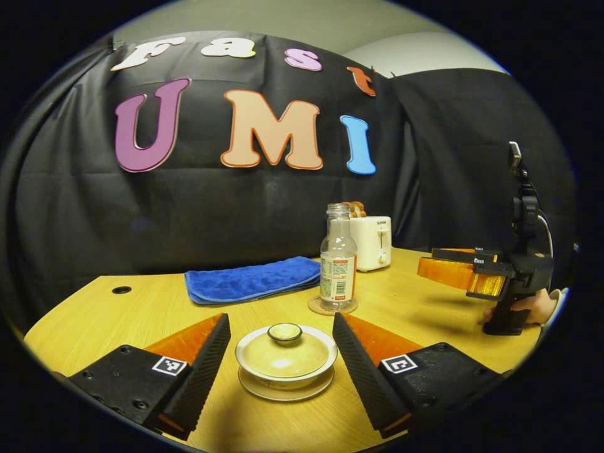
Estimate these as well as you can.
distance from camera to the lidded teacup at pixel <285, 355> (metres)? Leave out the unit. 0.124
What is the direct line distance between the lidded teacup at pixel <285, 355> and the surface at <183, 195> (metres)? Leave out the unit. 0.516
Guess how far the surface at <297, 143> is from the lens. (in metres) Leave out the unit. 0.609
The surface at <248, 191> is how far from the camera (metres)? Leave out the unit. 0.565
Quick one: the surface at <256, 239> nearer the lens than the surface at <173, 236>? No.
